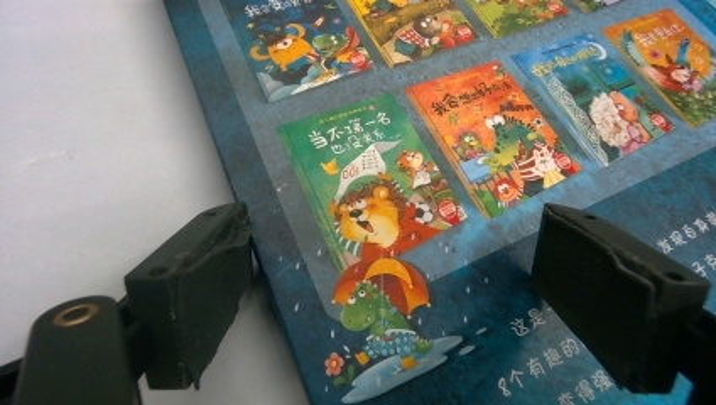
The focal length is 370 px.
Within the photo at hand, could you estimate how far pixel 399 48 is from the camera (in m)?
0.134

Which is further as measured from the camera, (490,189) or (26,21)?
(26,21)

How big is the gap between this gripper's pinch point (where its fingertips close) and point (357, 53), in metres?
0.063

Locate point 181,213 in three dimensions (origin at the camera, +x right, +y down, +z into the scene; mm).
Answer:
(-53, 3, 110)

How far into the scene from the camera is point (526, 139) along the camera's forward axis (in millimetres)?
117

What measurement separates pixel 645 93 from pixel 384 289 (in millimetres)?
129

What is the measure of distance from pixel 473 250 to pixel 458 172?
0.023 m

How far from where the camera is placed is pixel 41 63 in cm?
12.4

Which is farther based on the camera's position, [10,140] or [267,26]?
[267,26]

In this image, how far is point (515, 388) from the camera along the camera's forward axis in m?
0.084

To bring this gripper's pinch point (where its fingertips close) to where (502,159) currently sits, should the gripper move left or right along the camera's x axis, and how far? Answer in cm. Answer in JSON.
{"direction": "right", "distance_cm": 3.4}

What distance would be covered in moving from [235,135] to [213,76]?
25 mm

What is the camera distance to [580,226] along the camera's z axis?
8.0 cm

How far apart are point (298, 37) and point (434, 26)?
0.055 meters

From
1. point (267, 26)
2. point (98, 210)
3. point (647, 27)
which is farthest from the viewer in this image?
point (647, 27)

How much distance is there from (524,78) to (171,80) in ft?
0.429

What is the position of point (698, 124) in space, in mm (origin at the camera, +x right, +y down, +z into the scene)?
(123, -29, 131)

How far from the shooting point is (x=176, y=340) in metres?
0.062

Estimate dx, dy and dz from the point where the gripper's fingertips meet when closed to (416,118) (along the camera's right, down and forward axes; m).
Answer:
(0.008, -0.034, 0.002)

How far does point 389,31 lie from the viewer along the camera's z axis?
0.138 m

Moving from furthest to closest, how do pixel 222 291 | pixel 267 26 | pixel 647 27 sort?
pixel 647 27, pixel 267 26, pixel 222 291

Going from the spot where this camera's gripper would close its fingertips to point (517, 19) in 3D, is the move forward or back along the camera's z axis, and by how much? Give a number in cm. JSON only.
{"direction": "forward", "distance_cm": 4.0}

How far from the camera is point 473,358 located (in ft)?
0.280

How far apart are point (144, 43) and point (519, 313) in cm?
16.2

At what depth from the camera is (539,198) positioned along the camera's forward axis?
0.342 ft

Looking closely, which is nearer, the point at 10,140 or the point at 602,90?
the point at 10,140

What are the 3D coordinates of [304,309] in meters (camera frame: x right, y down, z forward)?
(-0.013, 0.025, 0.085)
